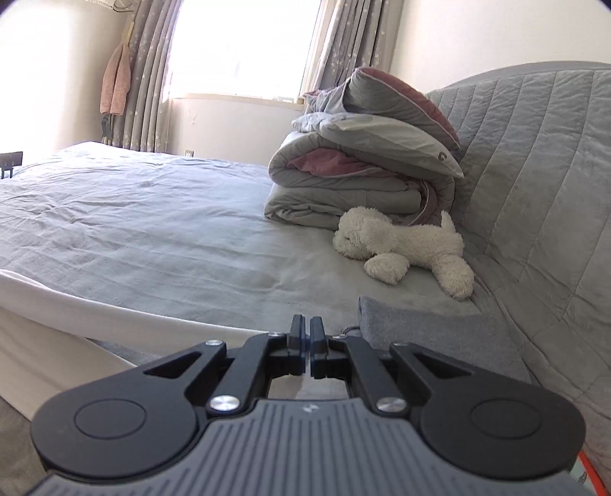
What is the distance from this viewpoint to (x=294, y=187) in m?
0.745

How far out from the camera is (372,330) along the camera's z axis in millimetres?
319

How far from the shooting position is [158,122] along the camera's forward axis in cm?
218.7

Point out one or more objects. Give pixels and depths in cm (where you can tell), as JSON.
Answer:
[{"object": "white cloth", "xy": [76, 305]}, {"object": "folded grey cloth", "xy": [427, 328], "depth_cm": 33.7}, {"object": "quilted headboard", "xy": [534, 171], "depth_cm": 46.3}, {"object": "white plush dog", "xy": [404, 248], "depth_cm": 56.8}]

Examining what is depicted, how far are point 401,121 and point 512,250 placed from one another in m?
0.428

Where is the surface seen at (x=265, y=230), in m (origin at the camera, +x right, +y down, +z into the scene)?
(-0.101, -0.053, 0.666)

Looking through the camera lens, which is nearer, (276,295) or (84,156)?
(276,295)

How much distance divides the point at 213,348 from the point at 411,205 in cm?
74.9

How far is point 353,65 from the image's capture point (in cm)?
205.9

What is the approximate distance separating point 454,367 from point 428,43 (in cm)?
201.5

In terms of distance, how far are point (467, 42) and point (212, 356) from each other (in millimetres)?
1508

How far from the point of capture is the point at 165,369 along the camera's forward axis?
70 millimetres

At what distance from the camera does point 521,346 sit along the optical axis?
0.344 m

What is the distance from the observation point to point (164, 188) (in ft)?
2.810

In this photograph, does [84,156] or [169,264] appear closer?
[169,264]

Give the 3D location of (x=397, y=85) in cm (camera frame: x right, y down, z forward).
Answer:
(24.4, -46.0, 65.3)

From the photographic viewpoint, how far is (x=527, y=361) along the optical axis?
12.43 inches

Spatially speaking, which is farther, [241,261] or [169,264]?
[241,261]
